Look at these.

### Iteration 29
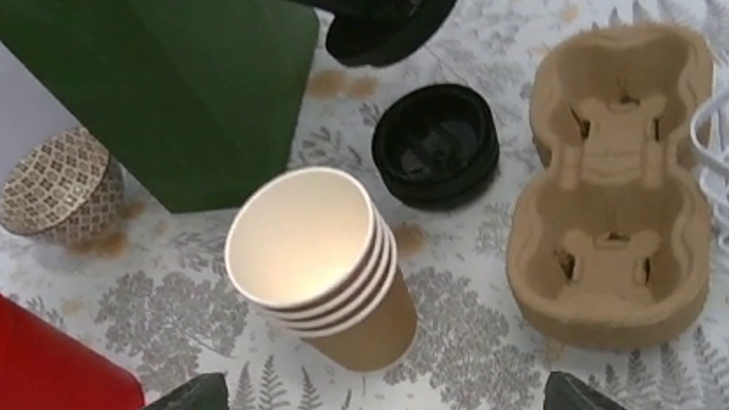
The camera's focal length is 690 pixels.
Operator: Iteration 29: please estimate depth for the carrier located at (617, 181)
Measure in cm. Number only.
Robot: 39.2

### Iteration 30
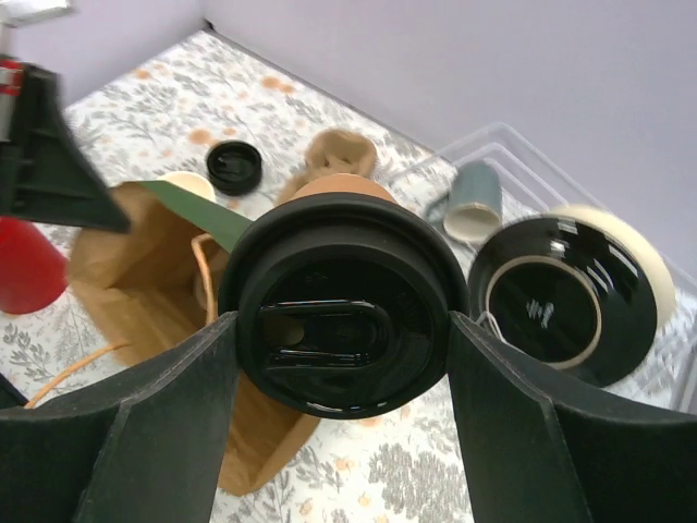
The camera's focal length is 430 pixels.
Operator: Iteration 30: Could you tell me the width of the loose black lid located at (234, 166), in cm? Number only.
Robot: 8.8

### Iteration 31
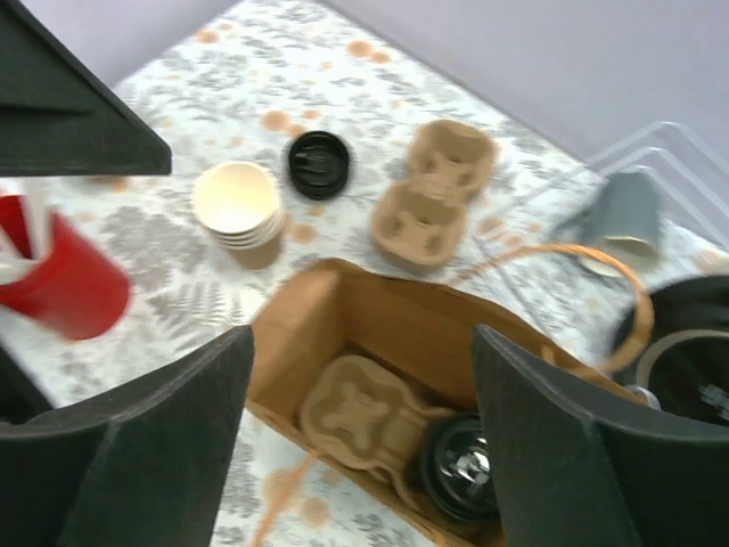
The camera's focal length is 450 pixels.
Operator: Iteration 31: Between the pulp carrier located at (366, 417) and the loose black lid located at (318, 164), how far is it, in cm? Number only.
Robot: 33.6
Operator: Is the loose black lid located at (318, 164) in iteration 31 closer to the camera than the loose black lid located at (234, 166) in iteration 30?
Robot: yes
